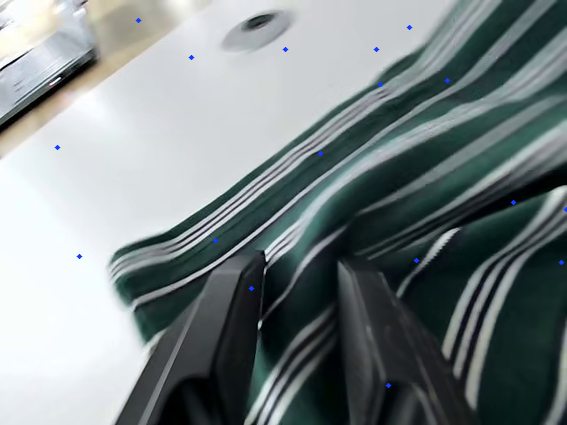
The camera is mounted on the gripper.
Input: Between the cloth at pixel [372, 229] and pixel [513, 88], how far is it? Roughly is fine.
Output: about 65 millimeters
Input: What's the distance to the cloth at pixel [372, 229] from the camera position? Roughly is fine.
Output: about 89 millimeters
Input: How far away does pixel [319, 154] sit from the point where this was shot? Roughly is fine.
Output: about 113 millimeters
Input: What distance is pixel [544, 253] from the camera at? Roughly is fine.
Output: about 70 millimeters
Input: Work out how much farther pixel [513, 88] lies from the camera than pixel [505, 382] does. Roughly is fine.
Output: about 28 millimeters
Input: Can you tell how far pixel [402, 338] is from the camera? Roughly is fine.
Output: about 57 millimeters
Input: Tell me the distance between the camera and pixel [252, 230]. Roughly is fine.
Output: about 107 millimeters
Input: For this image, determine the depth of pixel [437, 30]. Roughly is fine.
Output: about 109 millimeters
